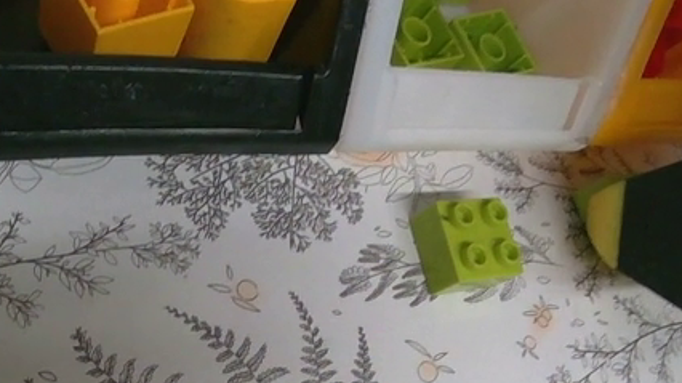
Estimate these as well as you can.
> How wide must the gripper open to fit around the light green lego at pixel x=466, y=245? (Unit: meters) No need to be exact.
~0.04 meters
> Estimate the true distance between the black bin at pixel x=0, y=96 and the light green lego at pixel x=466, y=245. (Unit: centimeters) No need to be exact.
~16 centimeters
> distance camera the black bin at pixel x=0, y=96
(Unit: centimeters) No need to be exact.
~16 centimeters
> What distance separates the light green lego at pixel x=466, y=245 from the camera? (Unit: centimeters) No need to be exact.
~23 centimeters
